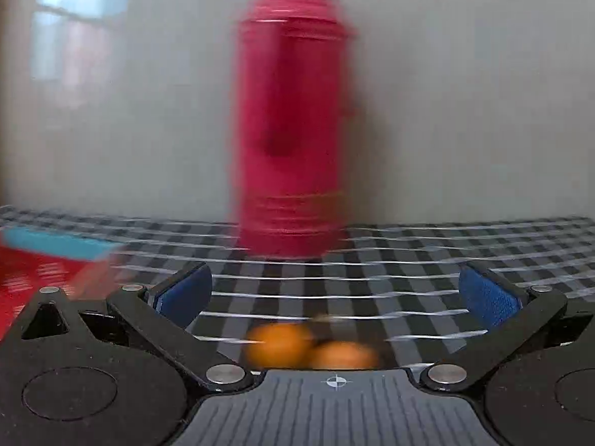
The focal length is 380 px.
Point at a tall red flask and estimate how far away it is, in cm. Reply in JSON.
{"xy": [290, 81], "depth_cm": 39.0}
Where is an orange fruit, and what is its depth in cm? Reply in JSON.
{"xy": [338, 355], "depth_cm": 21.8}
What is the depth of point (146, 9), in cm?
49.7
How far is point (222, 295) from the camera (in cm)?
33.0
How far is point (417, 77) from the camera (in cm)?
55.7
